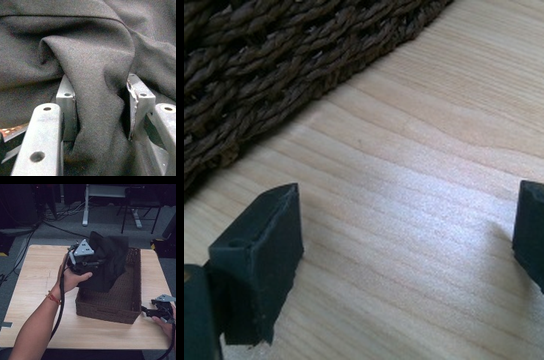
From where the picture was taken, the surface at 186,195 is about 5 in away.
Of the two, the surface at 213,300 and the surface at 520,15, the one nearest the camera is the surface at 213,300.
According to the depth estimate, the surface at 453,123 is 5 in from the camera.
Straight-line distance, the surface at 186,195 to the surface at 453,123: 4 in.
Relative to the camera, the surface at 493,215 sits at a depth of 4 in.
